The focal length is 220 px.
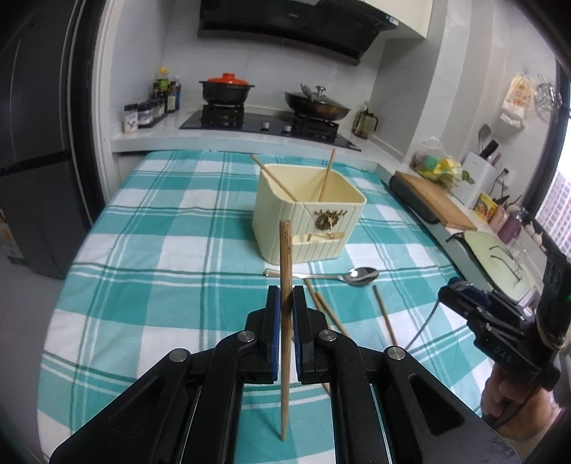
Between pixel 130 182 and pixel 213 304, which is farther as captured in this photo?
pixel 130 182

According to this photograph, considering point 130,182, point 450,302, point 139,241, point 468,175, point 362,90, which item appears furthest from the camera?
point 362,90

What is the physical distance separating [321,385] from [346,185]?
32.8 cm

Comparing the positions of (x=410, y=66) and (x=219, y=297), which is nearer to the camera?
(x=219, y=297)

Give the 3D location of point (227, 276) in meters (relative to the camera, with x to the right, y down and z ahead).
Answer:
(-0.084, 0.060, 0.321)

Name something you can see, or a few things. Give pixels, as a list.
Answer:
- side window (557, 211)

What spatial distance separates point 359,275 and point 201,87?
1.19 metres

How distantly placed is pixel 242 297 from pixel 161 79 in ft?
3.72

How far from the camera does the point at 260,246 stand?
1.211 ft

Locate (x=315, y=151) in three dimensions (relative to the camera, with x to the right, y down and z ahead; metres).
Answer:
(0.112, -0.299, 0.735)

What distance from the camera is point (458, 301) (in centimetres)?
15.1

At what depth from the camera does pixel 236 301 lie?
11.48 inches

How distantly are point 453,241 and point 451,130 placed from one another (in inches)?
27.98

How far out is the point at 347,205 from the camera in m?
0.32

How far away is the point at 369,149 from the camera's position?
0.96 m

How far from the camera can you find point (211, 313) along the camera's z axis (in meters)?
0.27

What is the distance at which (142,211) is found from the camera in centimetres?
38.8

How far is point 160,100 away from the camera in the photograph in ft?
2.32
